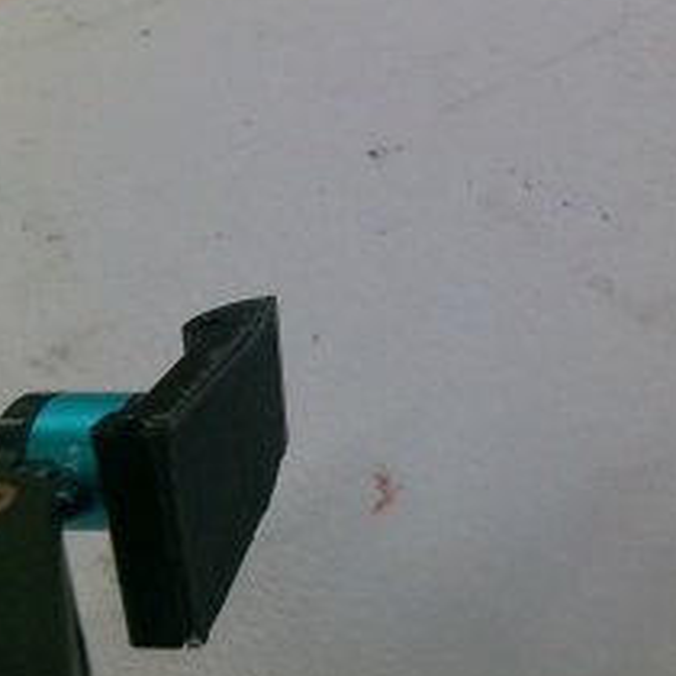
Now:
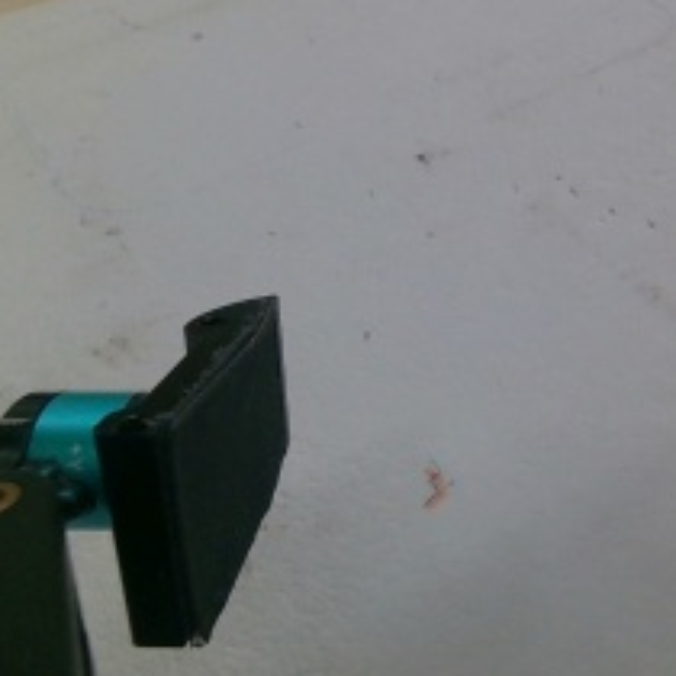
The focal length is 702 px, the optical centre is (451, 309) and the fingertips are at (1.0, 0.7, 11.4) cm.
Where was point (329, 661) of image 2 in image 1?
[274, 674]
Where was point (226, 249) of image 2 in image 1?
[173, 253]
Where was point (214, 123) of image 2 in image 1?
[161, 123]
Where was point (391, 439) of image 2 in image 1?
[339, 444]
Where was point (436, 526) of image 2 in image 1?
[385, 532]
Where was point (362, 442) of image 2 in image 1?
[309, 448]
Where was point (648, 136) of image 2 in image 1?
[602, 127]
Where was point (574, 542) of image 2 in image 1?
[527, 544]
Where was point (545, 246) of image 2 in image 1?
[497, 242]
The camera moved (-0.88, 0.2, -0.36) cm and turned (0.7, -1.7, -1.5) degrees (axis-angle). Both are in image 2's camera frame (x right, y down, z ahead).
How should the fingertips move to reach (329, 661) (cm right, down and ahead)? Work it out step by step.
In image 1: (274, 674)
Lens distortion: small
Corrected for the turn = (274, 674) rotated by (-0.7, 1.7, 1.5) degrees = (285, 678)
Parallax in x = 285 - 329 = -44 px
Pixels from centre = 285 - 451 = -166 px
Depth = (focal length * move right - pixels from centre * move ahead) / parallax = (702 * (-0.88) - (-166) * (-0.36)) / (-44) = (-617.76 - 59.76) / (-44) = -677.52 / (-44) = 15.4 cm
Right of the camera = (x - centre x) * depth / focal length = (329 - 451) * 15.4 / 702 = -2.7 cm
Down from the camera = (y - centre y) * depth / focal length = (661 - 309) * 15.4 / 702 = 7.7 cm
From the fingertips = (right, down, depth) - fingertips = (-2.7, 7.7, 15.4) - (1.0, 0.7, 11.4) = (-3.7, 7.0, 4.0) cm
If I closed now, would that point be between the fingertips? no
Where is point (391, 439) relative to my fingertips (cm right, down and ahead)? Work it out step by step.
In image 1: (339, 444)
Lens distortion: small
Corrected for the turn = (339, 444) rotated by (-0.7, 1.7, 1.5) degrees = (356, 450)
Parallax in x = 356 - 391 = -35 px
Pixels from centre = 356 - 451 = -95 px
Depth = (focal length * move right - pixels from centre * move ahead) / parallax = (702 * (-0.88) - (-95) * (-0.36)) / (-35) = (-617.76 - 34.2) / (-35) = -651.96 / (-35) = 18.6 cm
Right of the camera = (x - centre x) * depth / focal length = (391 - 451) * 18.6 / 702 = -1.6 cm
Down from the camera = (y - centre y) * depth / focal length = (439 - 309) * 18.6 / 702 = 3.4 cm
From the fingertips = (right, down, depth) - fingertips = (-1.6, 3.4, 18.6) - (1.0, 0.7, 11.4) = (-2.6, 2.7, 7.2) cm
If I closed now, would that point be between the fingertips? no
